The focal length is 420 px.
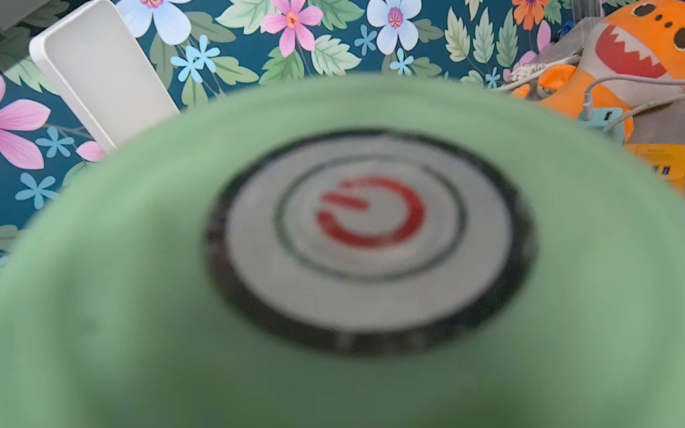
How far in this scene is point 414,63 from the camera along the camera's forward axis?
61.3 centimetres

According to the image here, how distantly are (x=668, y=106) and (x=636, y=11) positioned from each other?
0.112 meters

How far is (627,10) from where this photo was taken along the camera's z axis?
48.9 centimetres

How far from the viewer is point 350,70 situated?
0.570 metres

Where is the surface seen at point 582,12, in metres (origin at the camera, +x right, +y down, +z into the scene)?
(0.417, -0.324, 0.726)

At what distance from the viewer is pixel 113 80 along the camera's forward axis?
300mm

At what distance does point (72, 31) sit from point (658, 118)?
579mm

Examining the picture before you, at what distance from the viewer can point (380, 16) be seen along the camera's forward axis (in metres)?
0.571

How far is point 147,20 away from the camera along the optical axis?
45.7 cm

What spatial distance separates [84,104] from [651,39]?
1.760 feet

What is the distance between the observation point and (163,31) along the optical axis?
46.6 centimetres

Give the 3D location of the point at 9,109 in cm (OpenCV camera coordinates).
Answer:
(-30.5, -8.8, 42.7)

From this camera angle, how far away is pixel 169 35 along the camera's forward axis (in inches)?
18.46

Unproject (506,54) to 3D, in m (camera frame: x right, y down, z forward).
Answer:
(0.266, -0.239, 0.684)

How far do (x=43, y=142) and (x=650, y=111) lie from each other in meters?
0.669

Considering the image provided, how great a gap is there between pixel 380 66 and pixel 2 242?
0.465 m

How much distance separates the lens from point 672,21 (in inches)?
17.68

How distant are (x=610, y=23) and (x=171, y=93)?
1.654ft
